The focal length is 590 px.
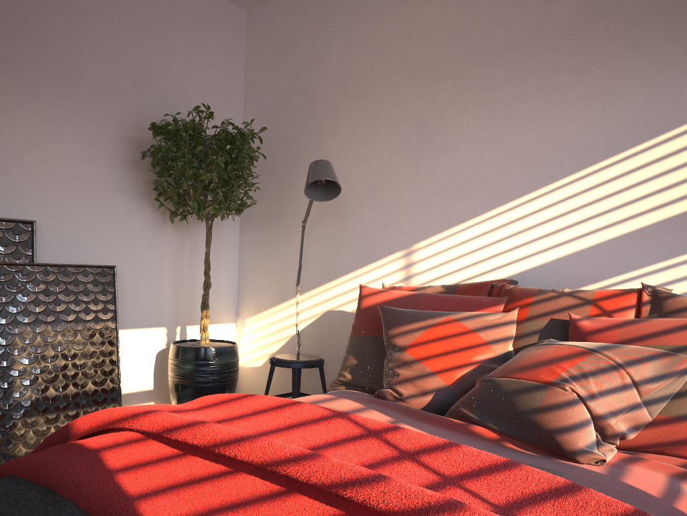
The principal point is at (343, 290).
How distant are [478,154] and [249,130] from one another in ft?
4.64

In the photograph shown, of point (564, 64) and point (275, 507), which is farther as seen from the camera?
point (564, 64)

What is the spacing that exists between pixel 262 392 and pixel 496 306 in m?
2.12

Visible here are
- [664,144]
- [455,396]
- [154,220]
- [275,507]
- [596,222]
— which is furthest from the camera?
[154,220]

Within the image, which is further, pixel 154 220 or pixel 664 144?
pixel 154 220

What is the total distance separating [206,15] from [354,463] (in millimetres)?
3653

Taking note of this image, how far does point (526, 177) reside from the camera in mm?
3001

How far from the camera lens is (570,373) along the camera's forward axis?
188 cm

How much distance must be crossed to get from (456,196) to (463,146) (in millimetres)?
269

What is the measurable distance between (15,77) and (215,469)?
108 inches

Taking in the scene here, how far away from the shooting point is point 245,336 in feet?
14.3

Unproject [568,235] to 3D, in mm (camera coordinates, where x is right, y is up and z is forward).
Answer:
(1086, 266, 2868)

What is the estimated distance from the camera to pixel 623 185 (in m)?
2.71

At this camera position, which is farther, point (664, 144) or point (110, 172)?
point (110, 172)

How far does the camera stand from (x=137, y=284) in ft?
12.4

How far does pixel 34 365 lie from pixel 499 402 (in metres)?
2.42

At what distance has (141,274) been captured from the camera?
380 cm

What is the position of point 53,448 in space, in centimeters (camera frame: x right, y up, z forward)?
(-87, -47, 179)

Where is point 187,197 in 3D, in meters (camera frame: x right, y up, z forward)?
(-1.06, 0.63, 4.05)

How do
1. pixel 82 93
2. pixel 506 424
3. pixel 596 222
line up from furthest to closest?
1. pixel 82 93
2. pixel 596 222
3. pixel 506 424

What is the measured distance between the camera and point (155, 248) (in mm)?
3875

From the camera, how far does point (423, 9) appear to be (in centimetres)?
338

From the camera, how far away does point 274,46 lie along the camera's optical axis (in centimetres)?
416
